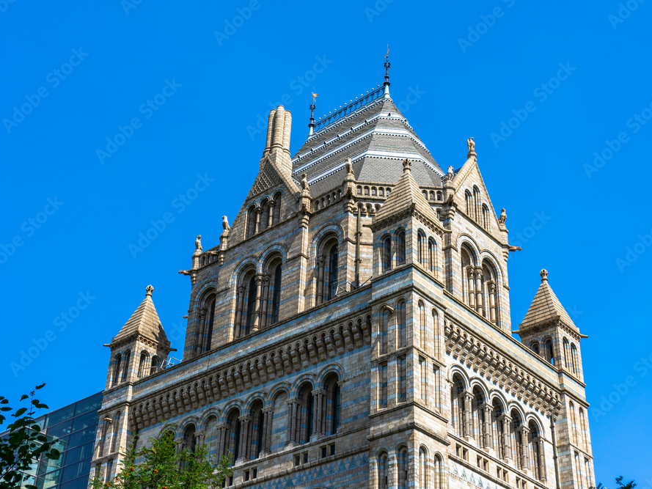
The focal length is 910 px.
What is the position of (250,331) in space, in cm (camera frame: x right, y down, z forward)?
(-384, 443, 4640)

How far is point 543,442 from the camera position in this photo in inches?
1729

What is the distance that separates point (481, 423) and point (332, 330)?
7.79m

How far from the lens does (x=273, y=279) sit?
48.1m

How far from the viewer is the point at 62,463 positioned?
62.3 meters

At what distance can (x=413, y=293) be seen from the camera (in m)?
38.0

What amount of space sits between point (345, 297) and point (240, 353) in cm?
662

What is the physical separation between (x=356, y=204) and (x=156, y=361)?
1465cm

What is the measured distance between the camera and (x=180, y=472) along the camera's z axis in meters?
38.5

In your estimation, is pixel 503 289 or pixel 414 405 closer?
pixel 414 405

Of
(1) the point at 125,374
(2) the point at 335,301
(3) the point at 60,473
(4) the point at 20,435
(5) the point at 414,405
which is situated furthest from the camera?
(3) the point at 60,473

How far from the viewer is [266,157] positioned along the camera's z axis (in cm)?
5415

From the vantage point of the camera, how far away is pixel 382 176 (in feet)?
161

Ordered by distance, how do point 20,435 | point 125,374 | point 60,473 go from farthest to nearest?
point 60,473 > point 125,374 > point 20,435

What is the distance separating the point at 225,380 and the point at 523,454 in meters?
14.5

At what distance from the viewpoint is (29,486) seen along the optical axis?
68.5 feet

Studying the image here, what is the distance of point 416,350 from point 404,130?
68.2ft

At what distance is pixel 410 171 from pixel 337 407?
11787mm

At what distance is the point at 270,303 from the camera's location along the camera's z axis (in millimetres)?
47143

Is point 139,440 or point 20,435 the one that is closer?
point 20,435

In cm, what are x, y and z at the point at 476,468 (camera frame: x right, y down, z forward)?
(625, 930, 3793)

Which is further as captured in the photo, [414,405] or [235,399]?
[235,399]

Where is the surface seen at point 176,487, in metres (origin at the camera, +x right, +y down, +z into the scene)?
(-5.42, 8.79, 33.10)
